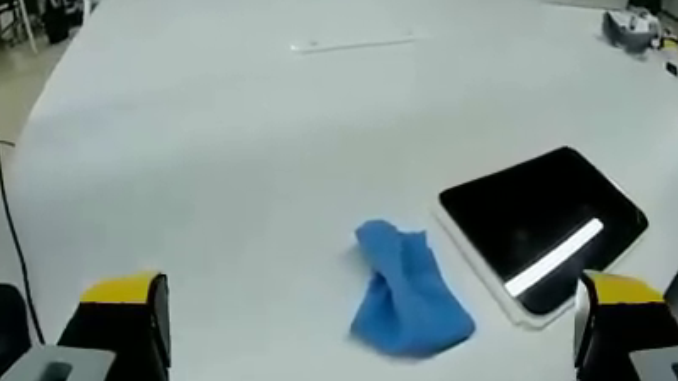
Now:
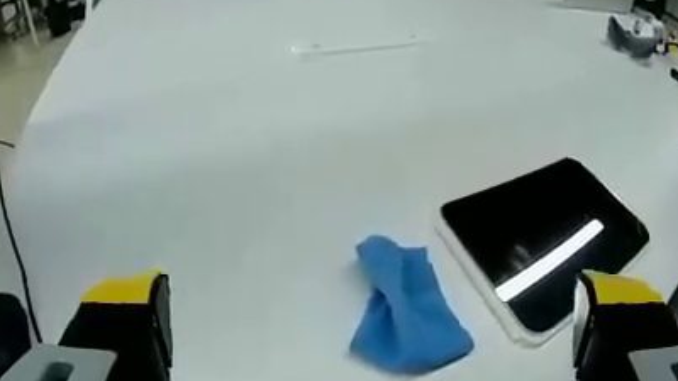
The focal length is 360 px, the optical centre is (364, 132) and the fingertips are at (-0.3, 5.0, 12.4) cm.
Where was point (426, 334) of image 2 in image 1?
[427, 317]
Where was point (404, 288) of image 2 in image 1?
[404, 272]
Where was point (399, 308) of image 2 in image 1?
[399, 291]
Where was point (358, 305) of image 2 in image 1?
[358, 288]
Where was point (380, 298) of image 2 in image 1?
[381, 281]
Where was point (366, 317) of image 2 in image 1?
[367, 299]
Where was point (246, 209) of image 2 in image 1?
[245, 199]
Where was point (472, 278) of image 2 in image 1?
[471, 262]
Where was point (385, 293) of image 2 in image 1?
[386, 277]
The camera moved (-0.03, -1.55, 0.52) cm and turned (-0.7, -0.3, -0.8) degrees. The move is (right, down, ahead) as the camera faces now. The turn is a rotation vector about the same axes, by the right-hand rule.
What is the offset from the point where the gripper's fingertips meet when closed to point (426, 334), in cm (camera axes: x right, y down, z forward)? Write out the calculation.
In image 1: (427, 317)
Lens distortion: too large to triangulate
Depth by eye ≈ 23.6 cm
Right of the camera ≈ 4.6 cm
Down from the camera ≈ 15.1 cm
From the fingertips = (right, down, depth) - fingertips = (4.6, 15.1, 23.6) - (-0.3, 5.0, 12.4) = (4.9, 10.1, 11.2) cm
Between the fingers? no
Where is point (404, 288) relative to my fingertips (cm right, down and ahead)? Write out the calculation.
In image 1: (404, 272)
Lens distortion: too large to triangulate
Depth by eye ≈ 25.9 cm
Right of the camera ≈ 3.0 cm
Down from the camera ≈ 12.1 cm
From the fingertips = (right, down, depth) - fingertips = (3.0, 12.1, 25.9) - (-0.3, 5.0, 12.4) = (3.3, 7.1, 13.5) cm
Between the fingers? no
